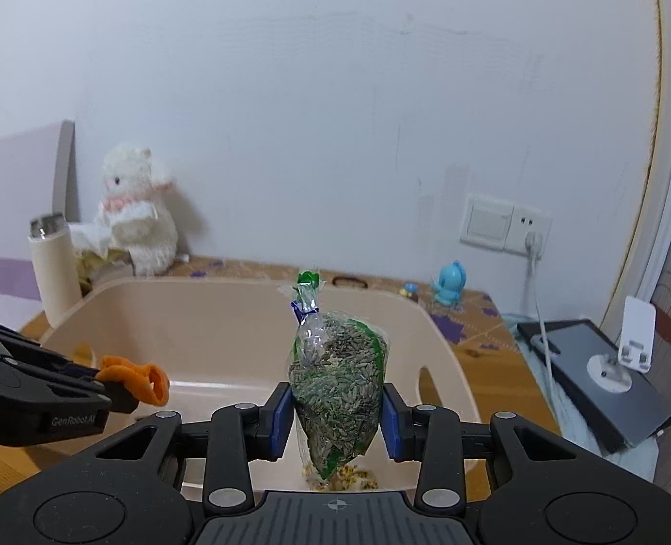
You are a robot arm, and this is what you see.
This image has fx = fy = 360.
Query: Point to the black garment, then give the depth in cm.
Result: No black garment in this image
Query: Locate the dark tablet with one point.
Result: <636, 412>
